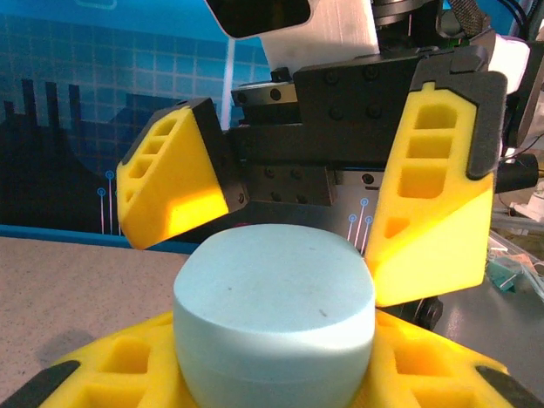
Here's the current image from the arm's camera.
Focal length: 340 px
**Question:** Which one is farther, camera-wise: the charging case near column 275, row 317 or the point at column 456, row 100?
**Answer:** The point at column 456, row 100 sits farther back.

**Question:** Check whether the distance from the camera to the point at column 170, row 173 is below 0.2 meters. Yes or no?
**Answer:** yes

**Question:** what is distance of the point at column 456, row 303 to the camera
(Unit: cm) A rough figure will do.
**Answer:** The camera is 62 centimeters from the point at column 456, row 303.

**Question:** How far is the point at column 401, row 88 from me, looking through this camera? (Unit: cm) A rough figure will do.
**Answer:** Roughly 13 centimeters from the viewpoint.

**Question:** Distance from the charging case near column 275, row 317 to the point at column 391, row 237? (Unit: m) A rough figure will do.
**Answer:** roughly 0.04 meters

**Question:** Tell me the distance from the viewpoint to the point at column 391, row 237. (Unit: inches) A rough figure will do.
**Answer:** Looks like 3 inches.

